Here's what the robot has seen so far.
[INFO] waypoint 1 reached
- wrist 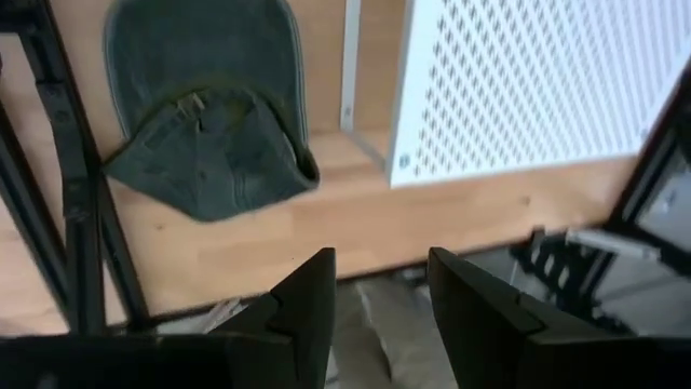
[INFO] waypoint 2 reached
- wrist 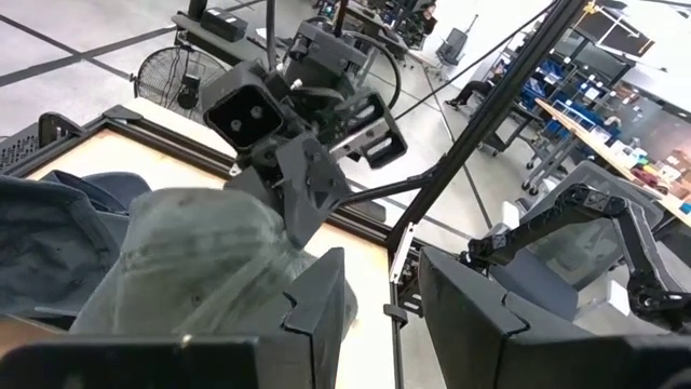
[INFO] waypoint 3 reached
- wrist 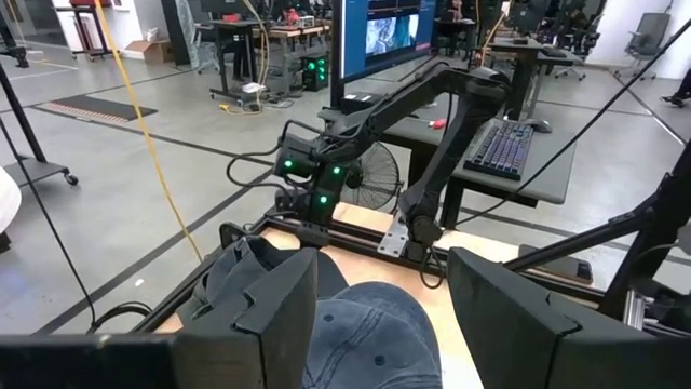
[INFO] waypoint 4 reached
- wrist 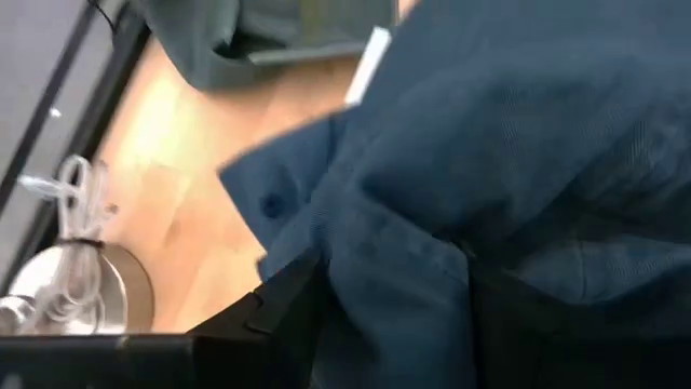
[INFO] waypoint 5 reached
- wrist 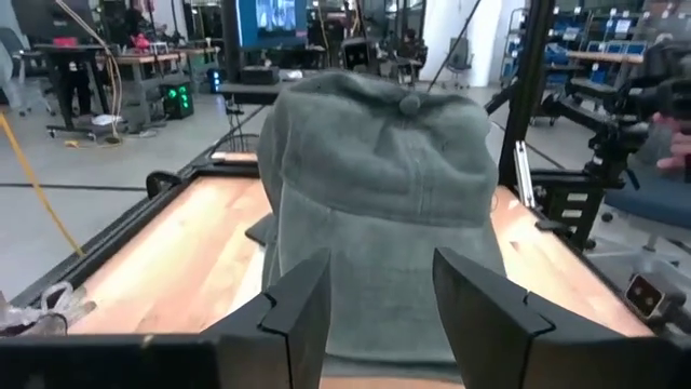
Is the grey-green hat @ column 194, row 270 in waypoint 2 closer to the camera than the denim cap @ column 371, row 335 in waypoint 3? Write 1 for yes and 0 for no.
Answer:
1
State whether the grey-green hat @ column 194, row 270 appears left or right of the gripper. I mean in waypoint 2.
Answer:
left
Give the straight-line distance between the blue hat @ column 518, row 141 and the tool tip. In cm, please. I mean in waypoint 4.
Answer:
5.2 cm
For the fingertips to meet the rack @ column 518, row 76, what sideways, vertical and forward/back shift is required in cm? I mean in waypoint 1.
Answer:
right 12.8 cm; up 5.2 cm; forward 20.4 cm
